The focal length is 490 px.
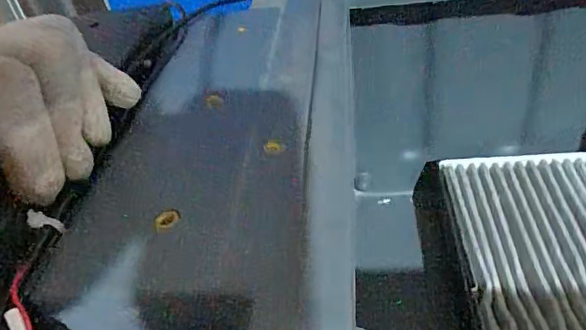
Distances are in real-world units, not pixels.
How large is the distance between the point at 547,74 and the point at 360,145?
0.16 meters

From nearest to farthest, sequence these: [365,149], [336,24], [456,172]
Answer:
1. [336,24]
2. [456,172]
3. [365,149]

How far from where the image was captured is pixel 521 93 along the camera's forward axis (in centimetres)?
39.3

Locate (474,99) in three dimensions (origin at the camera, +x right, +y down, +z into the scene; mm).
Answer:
(154, -55, 405)

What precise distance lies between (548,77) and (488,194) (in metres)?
0.10

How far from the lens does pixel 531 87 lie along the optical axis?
15.26 inches

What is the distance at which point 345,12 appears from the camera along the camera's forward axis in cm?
31.5

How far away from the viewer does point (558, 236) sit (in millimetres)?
341

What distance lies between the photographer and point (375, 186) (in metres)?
0.46

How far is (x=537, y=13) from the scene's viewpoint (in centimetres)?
34.1

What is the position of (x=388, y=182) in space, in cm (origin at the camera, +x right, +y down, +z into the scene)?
(9.1, 1.5, 45.3)

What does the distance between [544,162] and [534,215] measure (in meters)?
0.06

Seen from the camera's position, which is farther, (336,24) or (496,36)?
(496,36)

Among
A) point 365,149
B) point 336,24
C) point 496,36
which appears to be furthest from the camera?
point 365,149

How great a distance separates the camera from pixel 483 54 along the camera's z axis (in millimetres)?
375

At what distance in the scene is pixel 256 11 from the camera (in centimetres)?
31.0

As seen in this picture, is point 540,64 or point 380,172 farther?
point 380,172

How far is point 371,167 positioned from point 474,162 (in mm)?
92

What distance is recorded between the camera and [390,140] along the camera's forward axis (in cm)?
44.1

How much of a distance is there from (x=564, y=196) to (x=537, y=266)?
0.239 ft

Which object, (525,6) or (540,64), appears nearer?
(525,6)

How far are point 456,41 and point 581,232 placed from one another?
16.5 centimetres

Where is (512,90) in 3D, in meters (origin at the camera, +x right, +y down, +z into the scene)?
(0.182, -0.061, 0.393)
